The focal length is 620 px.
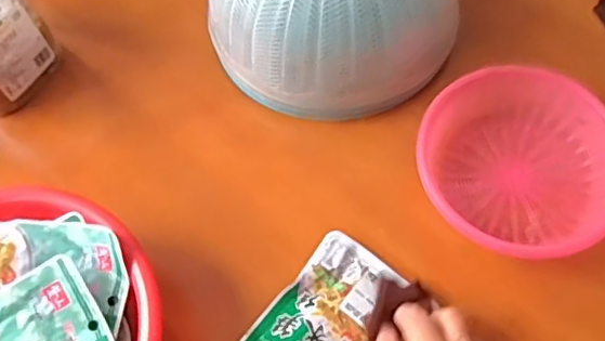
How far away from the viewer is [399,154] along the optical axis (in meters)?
0.557

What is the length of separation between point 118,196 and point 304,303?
0.642 ft

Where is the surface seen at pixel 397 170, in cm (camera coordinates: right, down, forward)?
(8.5, 0.0, 55.1)

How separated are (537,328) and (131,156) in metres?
0.385

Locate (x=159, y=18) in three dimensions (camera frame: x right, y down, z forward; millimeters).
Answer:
(-147, -157, 638)

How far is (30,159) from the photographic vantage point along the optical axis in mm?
581

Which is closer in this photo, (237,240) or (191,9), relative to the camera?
(237,240)

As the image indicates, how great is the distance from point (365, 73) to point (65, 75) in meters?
0.306

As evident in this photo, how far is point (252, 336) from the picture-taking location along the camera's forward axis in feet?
1.584

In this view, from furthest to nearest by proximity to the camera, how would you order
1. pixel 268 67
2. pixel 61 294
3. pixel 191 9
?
pixel 191 9 → pixel 268 67 → pixel 61 294

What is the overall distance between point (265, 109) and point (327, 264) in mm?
167

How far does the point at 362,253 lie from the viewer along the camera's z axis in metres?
0.520

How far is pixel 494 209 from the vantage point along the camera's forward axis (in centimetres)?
53.5

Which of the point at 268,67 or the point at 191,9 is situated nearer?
the point at 268,67

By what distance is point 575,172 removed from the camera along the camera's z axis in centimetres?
54.1

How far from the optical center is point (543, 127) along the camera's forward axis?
1.828ft

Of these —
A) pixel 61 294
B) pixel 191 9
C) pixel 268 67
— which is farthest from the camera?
pixel 191 9

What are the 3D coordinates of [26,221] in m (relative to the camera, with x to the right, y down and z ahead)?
(-0.212, 0.039, 0.482)

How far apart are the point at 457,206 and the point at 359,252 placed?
0.097m

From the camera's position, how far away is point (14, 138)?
0.591 m

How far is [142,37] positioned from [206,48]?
0.069 m

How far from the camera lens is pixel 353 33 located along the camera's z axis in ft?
1.669
